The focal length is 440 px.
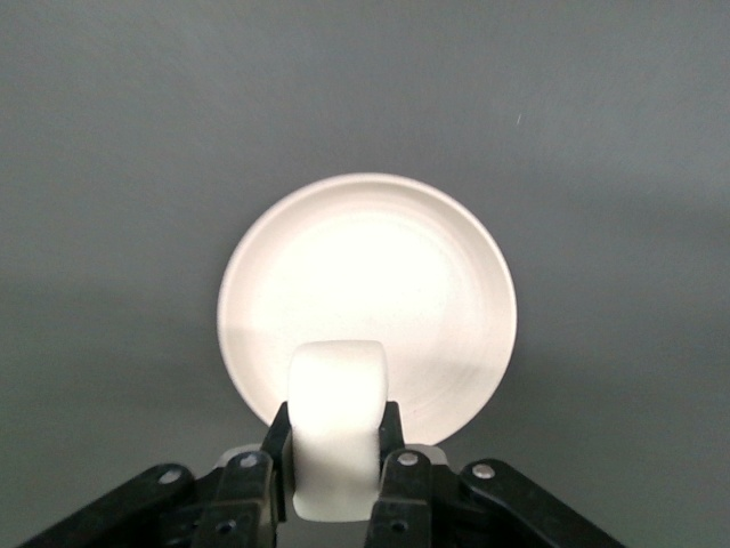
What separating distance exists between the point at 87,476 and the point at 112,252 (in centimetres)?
18.1

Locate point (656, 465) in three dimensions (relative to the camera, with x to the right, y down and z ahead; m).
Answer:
(0.232, 0.150, 0.352)

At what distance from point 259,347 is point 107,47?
0.714 feet

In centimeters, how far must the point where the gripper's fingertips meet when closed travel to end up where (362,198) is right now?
17.2

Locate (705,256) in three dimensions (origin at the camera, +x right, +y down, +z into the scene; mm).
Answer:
(245, -16, 319)

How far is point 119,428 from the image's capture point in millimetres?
335

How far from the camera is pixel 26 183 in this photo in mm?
297

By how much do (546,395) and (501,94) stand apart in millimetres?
222

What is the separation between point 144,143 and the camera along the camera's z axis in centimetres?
29.3

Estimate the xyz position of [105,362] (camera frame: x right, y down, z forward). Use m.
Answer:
(-0.194, 0.062, 0.324)

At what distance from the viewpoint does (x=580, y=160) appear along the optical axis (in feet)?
0.99

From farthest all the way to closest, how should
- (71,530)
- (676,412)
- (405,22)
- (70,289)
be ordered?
(676,412), (70,289), (405,22), (71,530)

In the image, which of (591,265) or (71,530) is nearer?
(71,530)

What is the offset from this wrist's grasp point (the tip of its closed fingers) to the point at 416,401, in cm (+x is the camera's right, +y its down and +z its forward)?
(4.6, 2.8, 16.1)

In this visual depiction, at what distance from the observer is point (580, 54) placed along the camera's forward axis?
288 mm

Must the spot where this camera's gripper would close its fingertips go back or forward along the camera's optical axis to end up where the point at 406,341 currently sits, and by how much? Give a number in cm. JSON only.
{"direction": "forward", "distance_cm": 15.5}

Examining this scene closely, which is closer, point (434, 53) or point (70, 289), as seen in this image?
point (434, 53)

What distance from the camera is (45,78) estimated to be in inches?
11.17

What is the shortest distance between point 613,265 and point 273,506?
0.961 feet

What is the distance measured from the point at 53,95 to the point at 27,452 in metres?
0.26

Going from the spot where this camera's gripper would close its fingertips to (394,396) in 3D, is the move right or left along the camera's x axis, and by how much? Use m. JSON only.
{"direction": "right", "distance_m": 0.029}

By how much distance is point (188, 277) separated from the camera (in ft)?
1.03

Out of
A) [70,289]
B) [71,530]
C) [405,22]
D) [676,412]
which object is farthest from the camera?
[676,412]

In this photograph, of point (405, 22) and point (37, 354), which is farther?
point (37, 354)

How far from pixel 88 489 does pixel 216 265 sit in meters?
0.21

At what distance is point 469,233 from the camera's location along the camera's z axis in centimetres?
29.1

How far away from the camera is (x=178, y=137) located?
0.962ft
